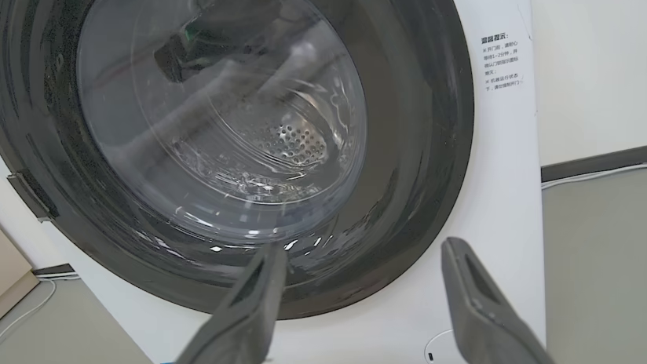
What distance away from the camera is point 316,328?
1.746 ft

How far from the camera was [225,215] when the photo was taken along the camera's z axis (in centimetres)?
47.7

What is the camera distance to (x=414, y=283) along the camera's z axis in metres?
0.457

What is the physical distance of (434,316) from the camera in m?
0.482

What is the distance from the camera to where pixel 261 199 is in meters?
0.467

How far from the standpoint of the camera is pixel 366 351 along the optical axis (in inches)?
21.43

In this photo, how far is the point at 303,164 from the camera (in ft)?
1.461

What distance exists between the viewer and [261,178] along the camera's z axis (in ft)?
1.526

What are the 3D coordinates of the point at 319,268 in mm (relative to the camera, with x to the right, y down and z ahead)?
(-3, 99, 439)

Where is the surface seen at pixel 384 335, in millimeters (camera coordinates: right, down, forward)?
(84, 210, 519)

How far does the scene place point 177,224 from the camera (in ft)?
1.569
